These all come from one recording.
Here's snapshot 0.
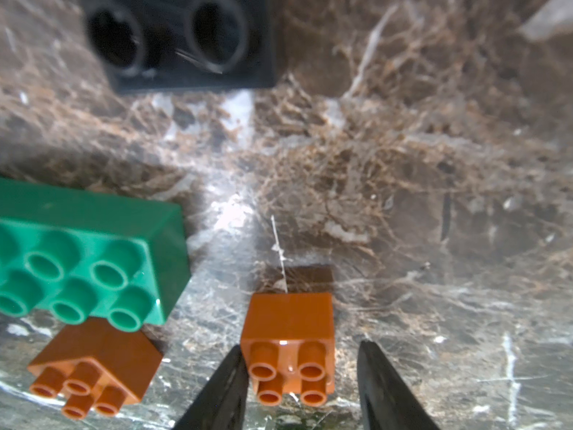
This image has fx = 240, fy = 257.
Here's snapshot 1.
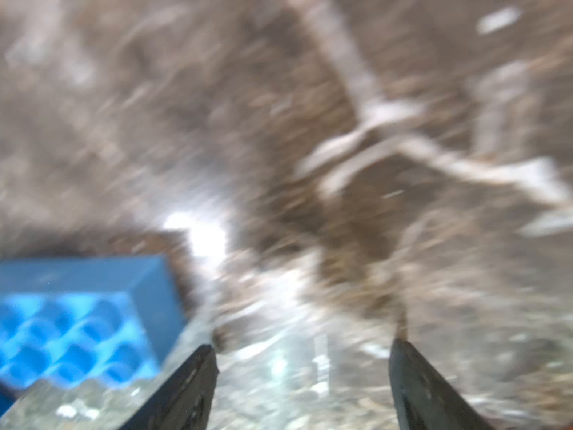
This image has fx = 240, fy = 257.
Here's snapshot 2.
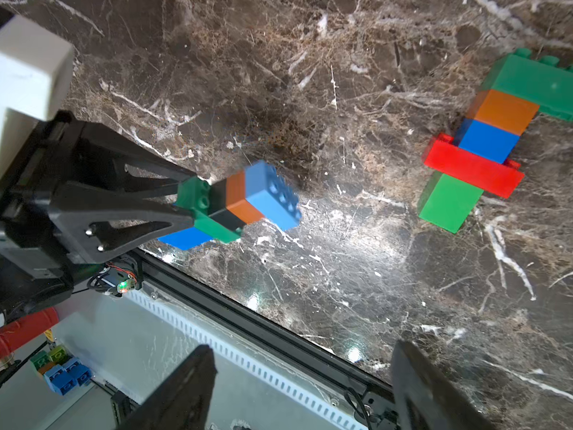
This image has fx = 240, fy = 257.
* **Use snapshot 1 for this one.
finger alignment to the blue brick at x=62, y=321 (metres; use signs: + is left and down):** 0.071, -0.031
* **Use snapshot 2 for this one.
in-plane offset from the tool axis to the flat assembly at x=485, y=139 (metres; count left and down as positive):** -0.127, -0.056
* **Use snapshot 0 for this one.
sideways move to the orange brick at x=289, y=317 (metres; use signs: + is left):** 0.006
